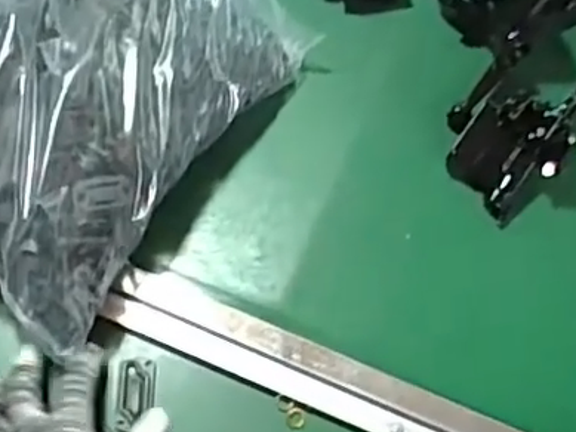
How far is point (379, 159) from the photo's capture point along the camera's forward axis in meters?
0.609

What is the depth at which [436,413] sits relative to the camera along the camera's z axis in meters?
0.532

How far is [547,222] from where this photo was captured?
23.48 inches

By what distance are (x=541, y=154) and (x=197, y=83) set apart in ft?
0.794

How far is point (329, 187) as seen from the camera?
59.7 cm

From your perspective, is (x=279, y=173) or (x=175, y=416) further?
(x=279, y=173)

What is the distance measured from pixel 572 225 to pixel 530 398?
127mm

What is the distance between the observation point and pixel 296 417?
52.7cm

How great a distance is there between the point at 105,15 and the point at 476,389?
0.349m

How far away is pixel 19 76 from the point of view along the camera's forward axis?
498 millimetres

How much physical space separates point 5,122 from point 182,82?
117 mm

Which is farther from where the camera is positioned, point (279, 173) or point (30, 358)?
point (279, 173)

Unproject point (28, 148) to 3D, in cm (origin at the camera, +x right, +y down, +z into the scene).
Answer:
(-15.5, -4.0, 49.0)

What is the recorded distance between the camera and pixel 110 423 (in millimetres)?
514

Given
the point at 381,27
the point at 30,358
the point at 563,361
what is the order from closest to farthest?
the point at 30,358, the point at 563,361, the point at 381,27

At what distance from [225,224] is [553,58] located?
0.291 metres

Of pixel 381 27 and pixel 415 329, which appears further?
pixel 381 27

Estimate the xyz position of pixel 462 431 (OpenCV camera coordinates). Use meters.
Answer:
(0.112, 0.138, 0.529)

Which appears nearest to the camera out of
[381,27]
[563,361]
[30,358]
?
[30,358]

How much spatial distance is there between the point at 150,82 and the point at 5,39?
0.300ft

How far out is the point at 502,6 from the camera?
62.2 centimetres

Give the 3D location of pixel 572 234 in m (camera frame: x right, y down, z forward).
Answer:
(0.197, 0.014, 0.587)

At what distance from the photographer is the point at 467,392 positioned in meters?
0.563
